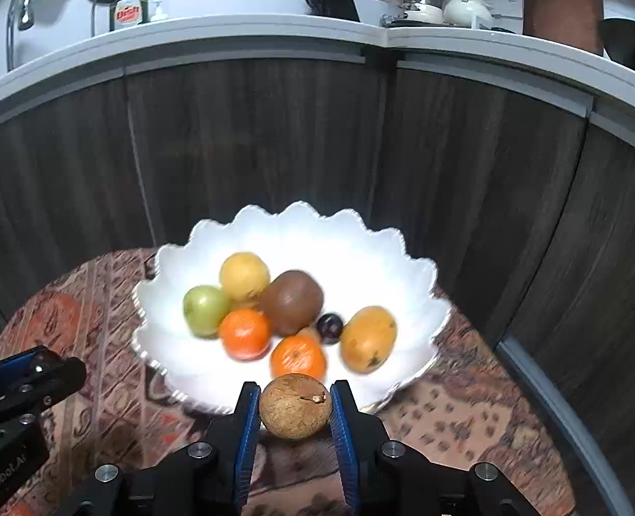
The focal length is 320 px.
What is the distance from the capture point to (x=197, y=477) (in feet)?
0.187

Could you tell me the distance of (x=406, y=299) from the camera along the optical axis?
30.7cm

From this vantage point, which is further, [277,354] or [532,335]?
[532,335]

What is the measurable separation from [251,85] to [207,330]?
387mm

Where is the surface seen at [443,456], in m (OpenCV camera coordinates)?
(0.105, 0.153, 0.201)

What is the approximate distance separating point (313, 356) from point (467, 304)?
324 millimetres

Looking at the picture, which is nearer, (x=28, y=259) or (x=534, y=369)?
(x=534, y=369)

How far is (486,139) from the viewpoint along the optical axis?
36.2 cm

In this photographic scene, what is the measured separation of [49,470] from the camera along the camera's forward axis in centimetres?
14.5

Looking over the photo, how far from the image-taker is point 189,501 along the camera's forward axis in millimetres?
47

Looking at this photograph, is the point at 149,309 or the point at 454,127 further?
the point at 454,127

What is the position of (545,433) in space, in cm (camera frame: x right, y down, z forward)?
(22.7, 15.5, 20.9)

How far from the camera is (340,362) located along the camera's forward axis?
275mm

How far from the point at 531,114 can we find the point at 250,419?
16.14 inches

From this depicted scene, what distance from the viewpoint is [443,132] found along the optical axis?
1.417ft

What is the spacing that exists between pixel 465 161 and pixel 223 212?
1.343 feet

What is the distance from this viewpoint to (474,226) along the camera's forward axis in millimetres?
417

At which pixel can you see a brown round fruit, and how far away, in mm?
[295, 405], 94 mm
